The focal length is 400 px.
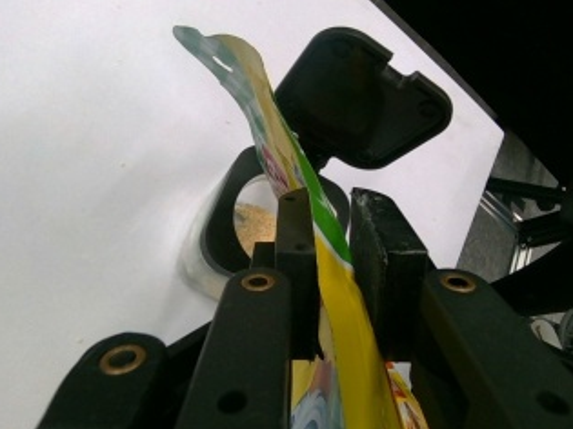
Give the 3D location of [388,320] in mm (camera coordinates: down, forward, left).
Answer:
(22, 83, -21)

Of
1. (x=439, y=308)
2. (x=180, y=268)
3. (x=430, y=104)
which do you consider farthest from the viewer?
(x=180, y=268)

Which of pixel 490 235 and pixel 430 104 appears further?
pixel 490 235

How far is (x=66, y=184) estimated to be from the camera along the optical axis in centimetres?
24.7

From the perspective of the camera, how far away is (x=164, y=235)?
264 millimetres

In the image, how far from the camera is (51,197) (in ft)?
0.794

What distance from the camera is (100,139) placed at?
26.4cm

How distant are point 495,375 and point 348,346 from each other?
3.1 cm

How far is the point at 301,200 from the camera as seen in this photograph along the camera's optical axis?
110 millimetres

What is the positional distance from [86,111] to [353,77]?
0.614ft

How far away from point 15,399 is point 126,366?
0.668ft

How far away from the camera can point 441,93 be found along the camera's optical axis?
0.167 metres

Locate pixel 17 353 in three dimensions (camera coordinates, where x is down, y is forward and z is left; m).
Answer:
(0.075, 0.214, 0.145)

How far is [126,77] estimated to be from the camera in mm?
283

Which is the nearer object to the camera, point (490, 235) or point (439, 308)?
point (439, 308)

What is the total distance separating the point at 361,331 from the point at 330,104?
13.4 cm

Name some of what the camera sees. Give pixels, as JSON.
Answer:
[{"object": "yellow-green film", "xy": [248, 84]}]

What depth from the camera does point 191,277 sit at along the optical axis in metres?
0.264
